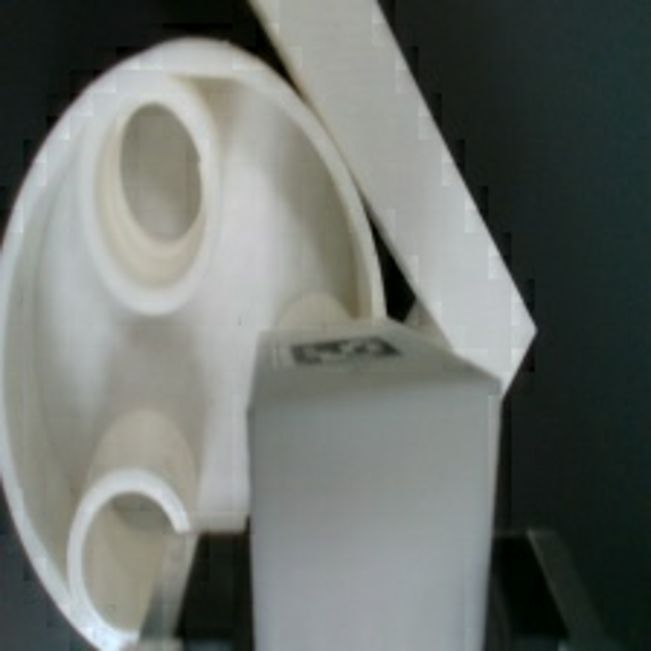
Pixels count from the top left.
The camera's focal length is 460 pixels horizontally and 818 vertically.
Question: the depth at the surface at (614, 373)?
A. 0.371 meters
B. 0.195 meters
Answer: B.

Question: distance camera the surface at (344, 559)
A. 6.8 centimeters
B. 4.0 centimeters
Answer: A.

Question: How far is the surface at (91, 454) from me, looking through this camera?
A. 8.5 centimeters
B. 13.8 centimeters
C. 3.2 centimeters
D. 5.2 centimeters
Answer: B.

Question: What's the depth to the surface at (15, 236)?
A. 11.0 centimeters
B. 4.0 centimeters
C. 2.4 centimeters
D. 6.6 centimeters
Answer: A.

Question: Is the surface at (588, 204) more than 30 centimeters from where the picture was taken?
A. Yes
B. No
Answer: B.

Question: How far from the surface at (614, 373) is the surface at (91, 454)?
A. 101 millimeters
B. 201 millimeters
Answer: B.

